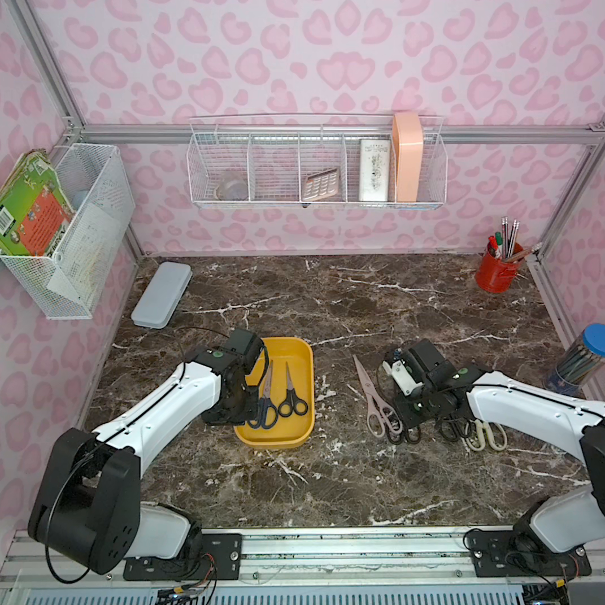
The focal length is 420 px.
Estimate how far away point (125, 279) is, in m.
1.22
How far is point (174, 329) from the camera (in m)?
1.07
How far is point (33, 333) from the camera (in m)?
0.84
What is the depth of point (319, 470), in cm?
84.8
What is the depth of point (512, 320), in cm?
108.4
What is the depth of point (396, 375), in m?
0.83
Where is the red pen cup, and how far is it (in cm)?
(493, 274), 112.3 cm
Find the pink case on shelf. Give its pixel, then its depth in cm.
(408, 130), 83.1 cm
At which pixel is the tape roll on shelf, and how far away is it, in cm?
(230, 190), 94.6 cm
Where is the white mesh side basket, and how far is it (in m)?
(98, 183), 0.822 m
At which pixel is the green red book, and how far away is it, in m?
(31, 214), 0.735 m
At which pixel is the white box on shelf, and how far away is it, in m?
(374, 152), 0.935 m
